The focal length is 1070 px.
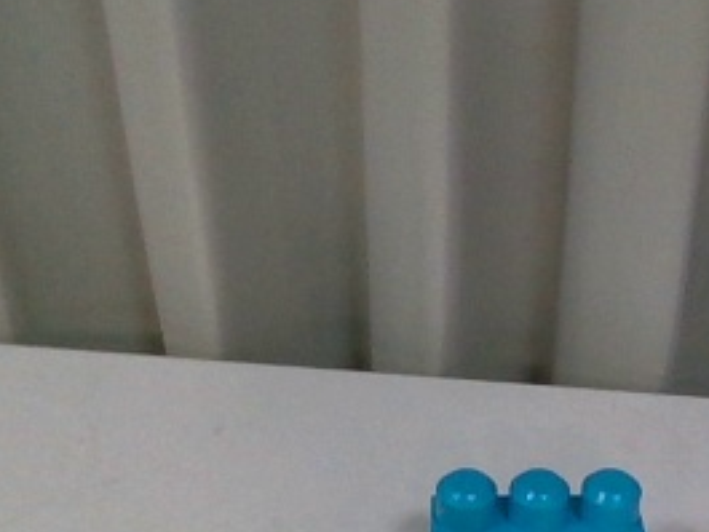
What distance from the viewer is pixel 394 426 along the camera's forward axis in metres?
0.614

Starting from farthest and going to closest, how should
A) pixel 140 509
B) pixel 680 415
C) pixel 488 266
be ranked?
pixel 488 266 → pixel 680 415 → pixel 140 509

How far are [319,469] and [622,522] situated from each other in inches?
7.30

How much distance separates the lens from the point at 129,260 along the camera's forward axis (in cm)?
74.0

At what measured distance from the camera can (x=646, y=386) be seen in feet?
2.200

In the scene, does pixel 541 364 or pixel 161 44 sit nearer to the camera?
pixel 161 44

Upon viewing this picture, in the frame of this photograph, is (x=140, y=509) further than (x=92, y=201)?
No

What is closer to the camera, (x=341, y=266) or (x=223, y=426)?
(x=223, y=426)

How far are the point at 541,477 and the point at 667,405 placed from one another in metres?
0.197

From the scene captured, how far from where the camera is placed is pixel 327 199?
0.694 m

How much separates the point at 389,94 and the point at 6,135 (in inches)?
9.62

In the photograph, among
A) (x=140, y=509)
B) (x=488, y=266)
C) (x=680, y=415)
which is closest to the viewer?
(x=140, y=509)

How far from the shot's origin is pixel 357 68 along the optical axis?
2.131 feet

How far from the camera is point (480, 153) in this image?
649 mm

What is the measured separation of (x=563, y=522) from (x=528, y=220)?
26.1 centimetres

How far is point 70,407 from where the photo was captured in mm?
638

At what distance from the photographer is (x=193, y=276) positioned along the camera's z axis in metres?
0.692

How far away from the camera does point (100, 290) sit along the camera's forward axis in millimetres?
756

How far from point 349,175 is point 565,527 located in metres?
0.297

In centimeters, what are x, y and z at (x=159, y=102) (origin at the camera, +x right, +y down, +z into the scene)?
(-10.8, -9.0, 64.7)

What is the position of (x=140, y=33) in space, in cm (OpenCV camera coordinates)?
(-11.5, -12.6, 63.3)

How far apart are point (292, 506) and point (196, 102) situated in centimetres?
24.1

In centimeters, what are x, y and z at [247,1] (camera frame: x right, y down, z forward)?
(-5.7, -14.6, 63.7)
